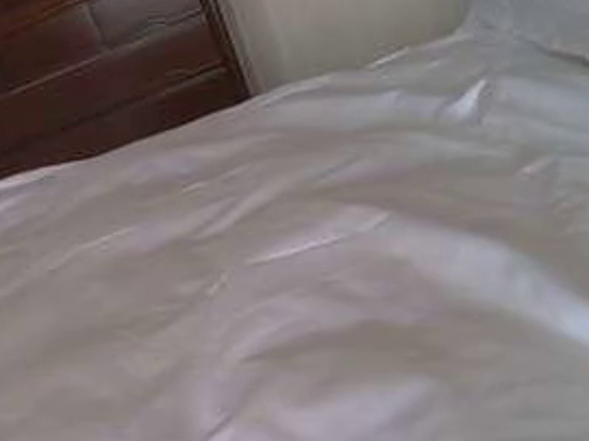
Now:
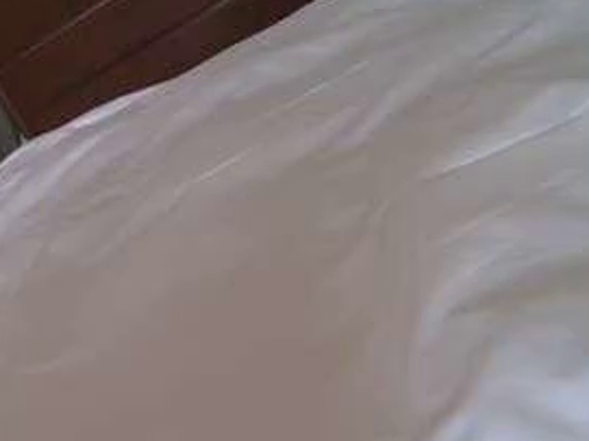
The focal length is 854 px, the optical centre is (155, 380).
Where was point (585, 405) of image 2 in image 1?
[311, 425]
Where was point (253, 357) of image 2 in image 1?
[99, 382]
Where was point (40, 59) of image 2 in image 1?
out of view
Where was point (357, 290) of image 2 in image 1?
[185, 339]
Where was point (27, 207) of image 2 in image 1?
out of view
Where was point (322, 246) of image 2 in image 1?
[169, 306]
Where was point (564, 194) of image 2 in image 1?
[339, 285]
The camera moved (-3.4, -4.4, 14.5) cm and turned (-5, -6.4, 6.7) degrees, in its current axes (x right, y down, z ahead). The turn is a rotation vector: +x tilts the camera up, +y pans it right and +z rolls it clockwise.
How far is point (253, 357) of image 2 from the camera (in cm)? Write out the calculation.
In image 1: (99, 382)
Lens distortion: small
Corrected for the turn = (99, 382) rotated by (5, 6.4, -6.7) degrees = (191, 308)
Disparity in x = 191 − 253 = -62 px
Pixels from centre = 191 − 155 = 36 px
Depth = (focal length × move right − pixels from centre × move ahead) ÷ disparity = (854 × (-3.4) − 36 × 14.5) ÷ (-62) = (-2903.6 − 522) ÷ (-62) = -3425.6 ÷ (-62) = 55.3 cm
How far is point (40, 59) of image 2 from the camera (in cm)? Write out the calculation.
In image 1: out of view, so can't triangulate
Estimated depth ≈ 285.4 cm
